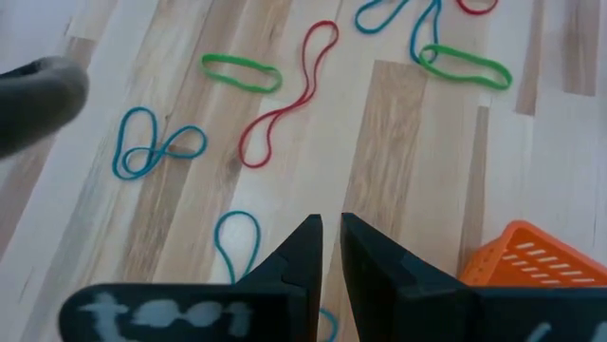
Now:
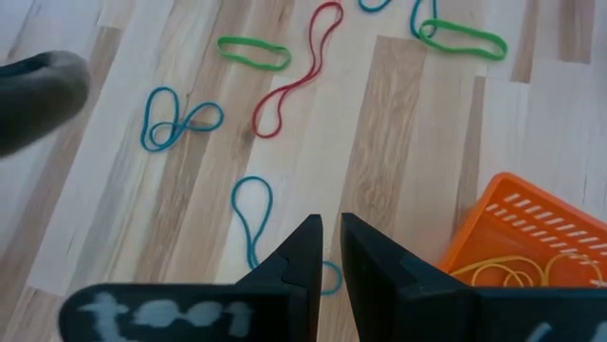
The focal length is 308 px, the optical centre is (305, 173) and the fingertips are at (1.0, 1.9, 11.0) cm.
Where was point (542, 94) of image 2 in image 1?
[548, 129]
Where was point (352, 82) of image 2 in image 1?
[348, 108]
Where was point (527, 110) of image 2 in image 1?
[533, 145]
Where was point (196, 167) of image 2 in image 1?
[175, 199]
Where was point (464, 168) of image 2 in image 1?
[468, 206]
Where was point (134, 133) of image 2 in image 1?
[105, 159]
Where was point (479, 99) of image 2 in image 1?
[483, 131]
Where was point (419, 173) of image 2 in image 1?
[421, 210]
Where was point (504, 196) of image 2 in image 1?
[518, 244]
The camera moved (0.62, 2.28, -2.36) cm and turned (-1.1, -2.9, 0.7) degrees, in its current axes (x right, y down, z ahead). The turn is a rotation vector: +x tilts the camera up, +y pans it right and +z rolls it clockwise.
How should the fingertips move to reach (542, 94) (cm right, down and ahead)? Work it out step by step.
Match in image 1: (548, 129)
Lens distortion: small
Without the rotation = (548, 129) rotated by (1.1, 2.9, -0.7) degrees = (575, 118)
Disparity in x = 575 - 542 = 33 px
Pixels from centre = 575 - 305 = 270 px
Depth = (focal length * move right - pixels from centre * move ahead) / disparity = (308 * 0.62 - 270 * (-2.36)) / 33 = (190.96 - (-637.2)) / 33 = 828.16 / 33 = 25.1 cm
Right of the camera ~ 19.6 cm
Down from the camera ~ -6.6 cm
From the fingertips = (right, down, depth) - fingertips = (19.6, -6.6, 25.1) - (1.0, 1.9, 11.0) = (18.6, -8.5, 14.1) cm
Is that point where the fingertips would close? no
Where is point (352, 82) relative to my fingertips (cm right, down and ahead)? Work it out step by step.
Match in image 1: (348, 108)
Lens distortion: small
Without the rotation = (348, 108) rotated by (1.1, 2.9, -0.7) degrees = (363, 101)
Disparity in y = 101 - 82 = 19 px
Pixels from centre = 101 - 173 = -72 px
Depth = (focal length * move down - pixels from centre * move ahead) / disparity = (308 * 2.28 - (-72) * (-2.36)) / 19 = (702.24 - 169.92) / 19 = 532.32 / 19 = 28.0 cm
Right of the camera = (x - centre x) * depth / focal length = (352 - 305) * 28.0 / 308 = 4.3 cm
Down from the camera = (y - centre y) * depth / focal length = (82 - 173) * 28.0 / 308 = -8.3 cm
From the fingertips = (right, down, depth) - fingertips = (4.3, -8.3, 28.0) - (1.0, 1.9, 11.0) = (3.3, -10.2, 17.0) cm
Is that point where the fingertips would close? no
